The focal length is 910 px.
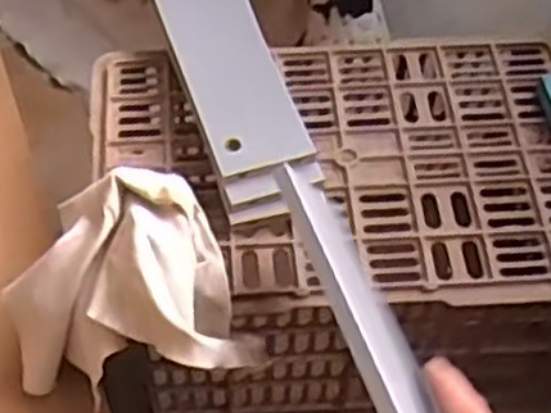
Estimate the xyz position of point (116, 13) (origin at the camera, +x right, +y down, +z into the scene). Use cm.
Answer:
(-20.9, -25.3, 118.6)

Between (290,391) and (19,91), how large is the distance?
0.532 meters

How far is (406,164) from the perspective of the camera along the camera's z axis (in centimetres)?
79.8

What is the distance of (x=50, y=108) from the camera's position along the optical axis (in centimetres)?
110.9

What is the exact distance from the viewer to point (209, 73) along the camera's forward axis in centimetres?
79.3

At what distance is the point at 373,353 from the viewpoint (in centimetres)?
56.5

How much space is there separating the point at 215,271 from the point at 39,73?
0.569m

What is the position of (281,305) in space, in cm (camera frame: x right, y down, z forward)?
(0.5, 8.0, 72.5)

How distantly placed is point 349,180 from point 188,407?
10.95 inches

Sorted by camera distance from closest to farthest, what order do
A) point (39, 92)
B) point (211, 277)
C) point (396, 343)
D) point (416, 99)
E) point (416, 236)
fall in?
point (396, 343) → point (211, 277) → point (416, 236) → point (416, 99) → point (39, 92)

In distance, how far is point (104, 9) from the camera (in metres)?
1.197

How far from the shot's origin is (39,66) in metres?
1.162

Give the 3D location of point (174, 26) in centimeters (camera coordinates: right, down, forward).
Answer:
(-9.3, -16.5, 83.0)

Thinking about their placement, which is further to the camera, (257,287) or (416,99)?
(416,99)

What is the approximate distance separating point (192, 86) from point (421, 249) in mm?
241

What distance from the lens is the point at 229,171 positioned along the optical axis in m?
0.745

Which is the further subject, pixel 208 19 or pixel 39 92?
pixel 39 92

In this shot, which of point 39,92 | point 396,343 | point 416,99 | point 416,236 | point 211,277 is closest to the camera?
point 396,343

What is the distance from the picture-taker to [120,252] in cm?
69.8

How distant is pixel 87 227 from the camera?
27.98 inches

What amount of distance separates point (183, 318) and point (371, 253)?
178 mm

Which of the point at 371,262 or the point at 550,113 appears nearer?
the point at 371,262

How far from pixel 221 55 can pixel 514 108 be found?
0.271 m
